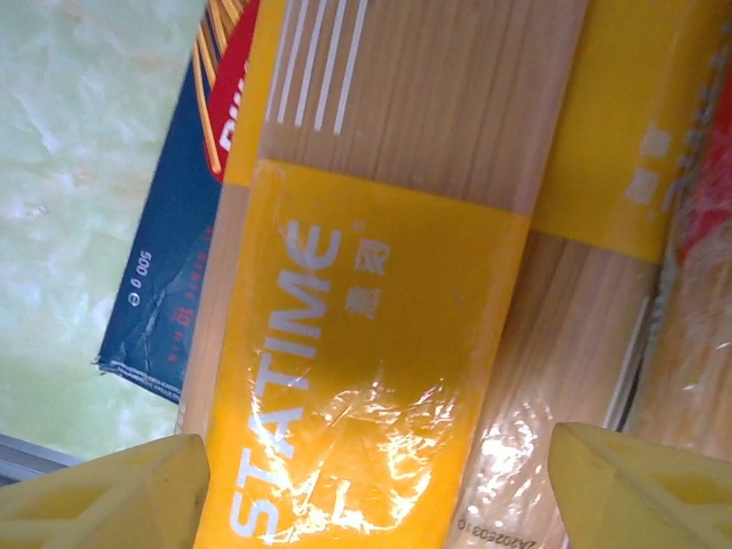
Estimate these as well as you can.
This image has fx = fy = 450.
**Question:** From where this photo was taken, how far away is the yellow-ended spaghetti bag at 366,343 (cm)? A rough figure will do.
**Answer:** ~13 cm

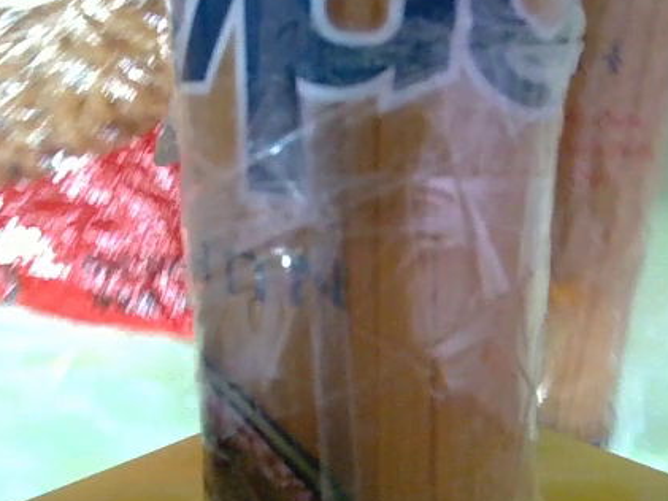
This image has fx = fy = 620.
**Question:** From where this photo was taken, how far away is the blue-ended spaghetti bag at 378,222 (cm)? A rough figure will do.
**Answer:** ~5 cm

